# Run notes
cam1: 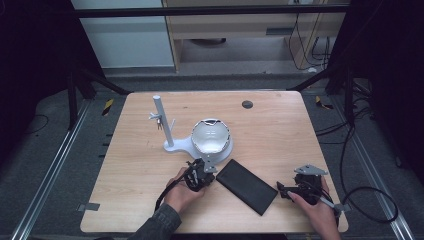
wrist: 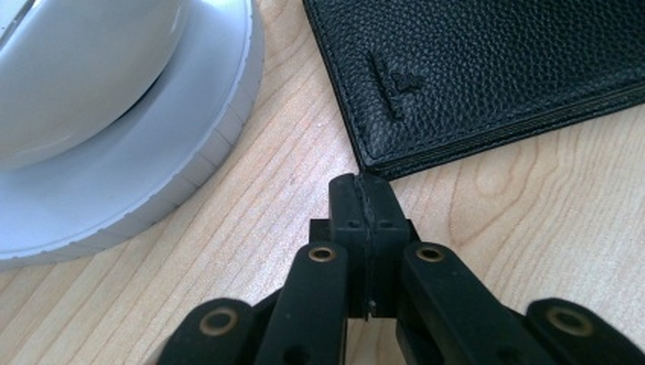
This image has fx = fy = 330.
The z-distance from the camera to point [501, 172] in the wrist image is 0.113 metres.
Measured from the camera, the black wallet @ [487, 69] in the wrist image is 0.108 metres away.
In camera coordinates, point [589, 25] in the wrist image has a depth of 0.108 metres.
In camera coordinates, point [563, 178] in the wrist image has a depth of 0.110 metres.
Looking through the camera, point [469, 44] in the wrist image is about 0.111 metres away.
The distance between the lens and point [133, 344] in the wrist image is 0.108 metres.
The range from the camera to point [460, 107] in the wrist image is 0.105 metres.
